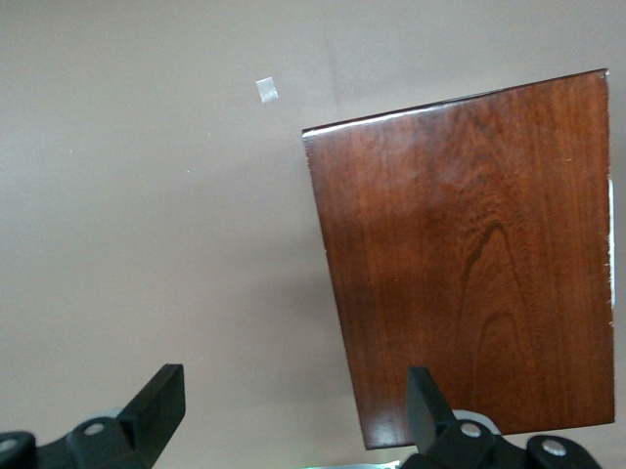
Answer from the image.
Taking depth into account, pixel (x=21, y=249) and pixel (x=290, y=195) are 17.8 inches apart.
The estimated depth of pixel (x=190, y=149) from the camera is 21.7 inches.
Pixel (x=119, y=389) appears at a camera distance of 25.9 inches.
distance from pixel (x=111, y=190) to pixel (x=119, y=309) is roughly 7.8 inches
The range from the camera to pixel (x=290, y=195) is 22.0 inches.
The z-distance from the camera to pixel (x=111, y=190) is 22.6 inches.
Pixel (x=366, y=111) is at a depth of 20.6 inches.
